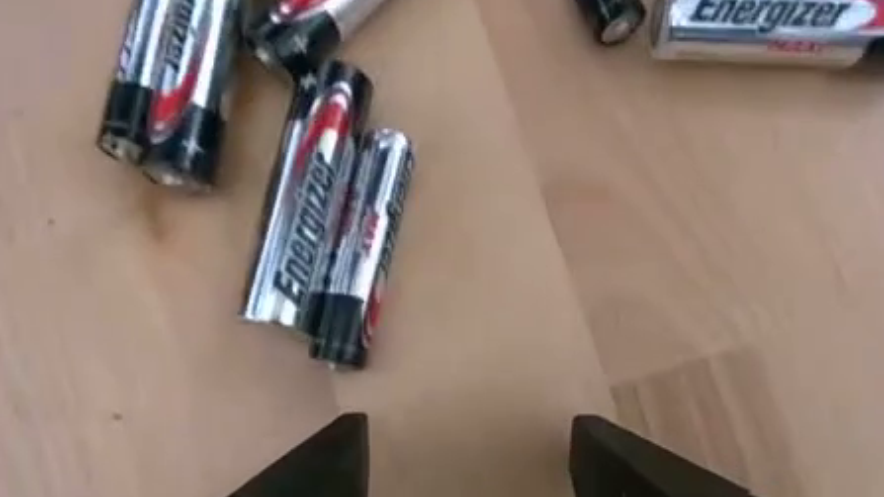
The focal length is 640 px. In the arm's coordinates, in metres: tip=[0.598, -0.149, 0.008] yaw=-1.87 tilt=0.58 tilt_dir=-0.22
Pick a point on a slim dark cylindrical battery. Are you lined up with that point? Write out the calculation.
Slim dark cylindrical battery: at (206, 18)
Spot straight below the gripper: (483, 437)
Gap right in the picture ≈ -0.050 m
Gap up in the picture ≈ 0.076 m
Picture right, in the arm's axes = (cos(yaw), sin(yaw)) = (cos(-1.87), sin(-1.87)) = (-0.295, -0.956)
Picture up, in the arm's axes = (-sin(yaw), cos(yaw)) = (0.956, -0.295)
Move = gap right · picture right + gap up · picture up = -0.050 · (-0.295, -0.956) + 0.076 · (0.956, -0.295) = (0.087, 0.025) m
Goal = tip + move = (0.598, -0.149) + (0.087, 0.025) = (0.685, -0.124) m
Distance to move = √(0.087² + 0.025²) = 0.091 m
Lined up (within 0.02 m)? 0.091 ≥ 0.02, so no
